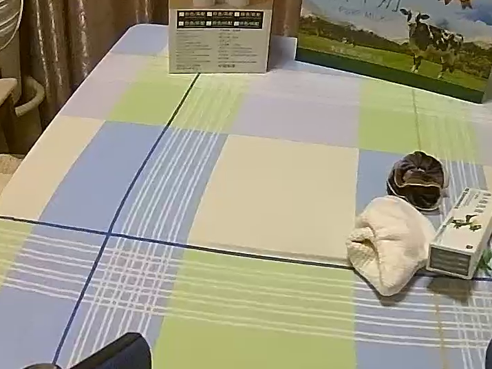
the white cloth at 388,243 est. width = 6.5 cm.
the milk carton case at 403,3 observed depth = 61.5 cm.
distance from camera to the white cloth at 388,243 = 40.4 cm.
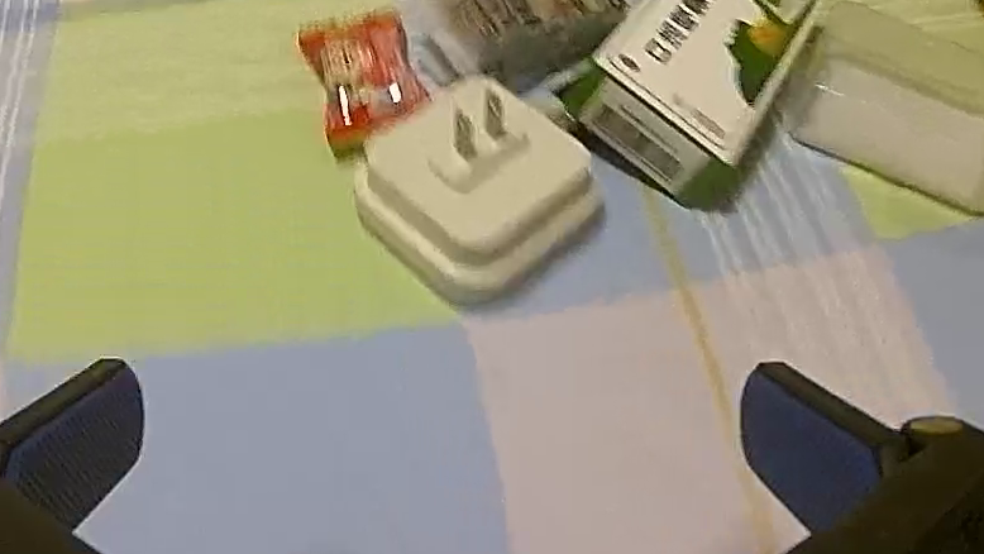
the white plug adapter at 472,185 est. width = 6.4 cm.
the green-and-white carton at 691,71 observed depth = 30.4 cm.
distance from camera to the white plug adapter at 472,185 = 28.3 cm.
